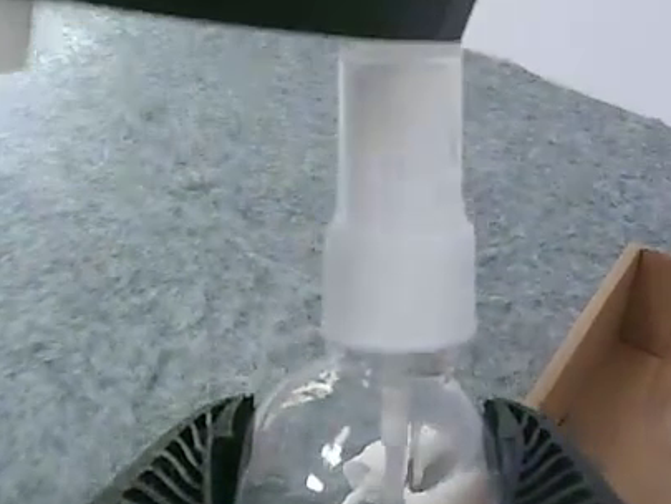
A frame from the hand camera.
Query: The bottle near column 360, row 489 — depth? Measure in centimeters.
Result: Around 11.8 cm.
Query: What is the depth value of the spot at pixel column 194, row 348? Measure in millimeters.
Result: Around 311 mm.
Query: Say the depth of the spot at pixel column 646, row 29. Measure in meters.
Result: Around 0.524 m.
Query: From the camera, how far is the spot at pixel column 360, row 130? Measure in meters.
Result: Around 0.113 m.
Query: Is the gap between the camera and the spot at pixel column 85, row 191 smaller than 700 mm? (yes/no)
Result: Yes.
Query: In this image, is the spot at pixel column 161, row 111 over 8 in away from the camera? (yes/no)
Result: Yes.
